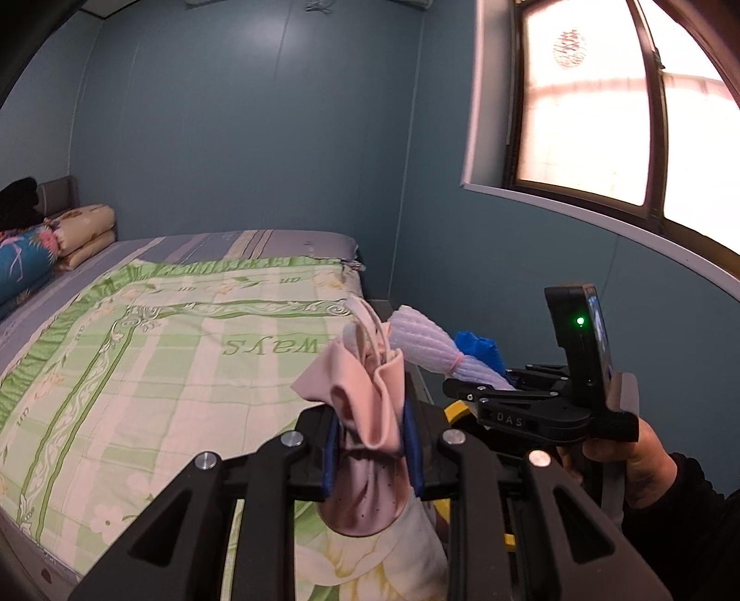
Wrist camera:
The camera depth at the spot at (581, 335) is 5.6 inches.
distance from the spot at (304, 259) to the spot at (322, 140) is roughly 35.5 inches
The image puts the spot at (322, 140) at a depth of 56.9 inches.
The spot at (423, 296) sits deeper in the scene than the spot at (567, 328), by 46.4 inches.
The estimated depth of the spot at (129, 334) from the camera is 21.9 inches.
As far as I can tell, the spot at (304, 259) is 42.0 inches from the camera.
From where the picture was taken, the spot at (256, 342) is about 24.0 inches away.
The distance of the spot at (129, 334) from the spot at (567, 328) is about 34.3 inches.
